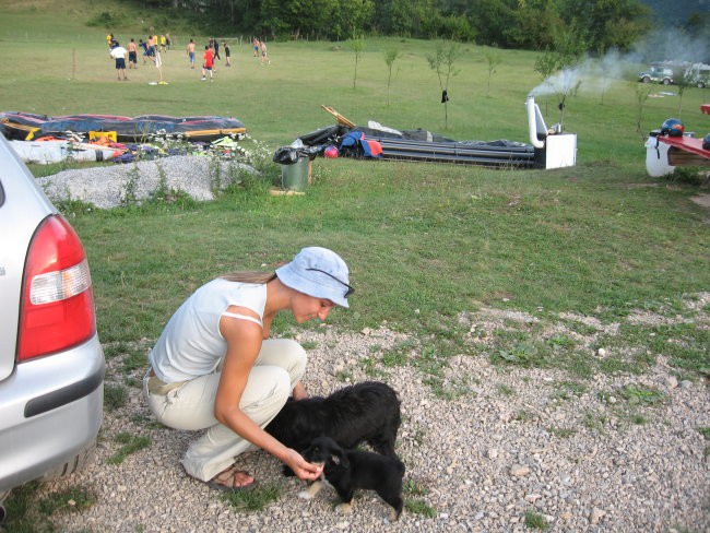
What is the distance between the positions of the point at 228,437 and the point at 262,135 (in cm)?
1519

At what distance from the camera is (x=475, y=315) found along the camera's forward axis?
529cm

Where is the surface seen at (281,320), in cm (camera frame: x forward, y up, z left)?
(497, -42, 57)

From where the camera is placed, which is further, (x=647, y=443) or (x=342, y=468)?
(x=647, y=443)

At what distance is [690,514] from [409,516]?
1.36 meters

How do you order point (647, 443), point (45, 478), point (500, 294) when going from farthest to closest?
point (500, 294), point (647, 443), point (45, 478)

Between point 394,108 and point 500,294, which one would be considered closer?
point 500,294

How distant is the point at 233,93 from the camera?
2758 centimetres

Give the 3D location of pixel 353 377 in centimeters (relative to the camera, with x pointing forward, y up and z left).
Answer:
(422, -73, 1)

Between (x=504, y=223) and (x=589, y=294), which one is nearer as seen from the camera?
(x=589, y=294)

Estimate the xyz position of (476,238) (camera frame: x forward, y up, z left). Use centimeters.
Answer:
(738, 32, -141)

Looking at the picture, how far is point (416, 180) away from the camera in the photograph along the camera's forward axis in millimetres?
11133

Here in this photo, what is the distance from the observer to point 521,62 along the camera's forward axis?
159 ft

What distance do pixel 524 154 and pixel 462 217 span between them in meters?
6.97

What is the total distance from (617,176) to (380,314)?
7944mm

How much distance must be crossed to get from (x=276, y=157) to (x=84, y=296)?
24.7 ft

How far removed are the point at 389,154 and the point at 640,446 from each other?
1097 cm

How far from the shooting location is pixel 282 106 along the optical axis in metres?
24.3

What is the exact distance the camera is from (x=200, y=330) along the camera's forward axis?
2.88m

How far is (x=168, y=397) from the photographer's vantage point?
119 inches

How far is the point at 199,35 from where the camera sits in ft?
222

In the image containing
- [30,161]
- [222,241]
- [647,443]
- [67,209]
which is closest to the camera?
[647,443]

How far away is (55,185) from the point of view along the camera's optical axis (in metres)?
8.65
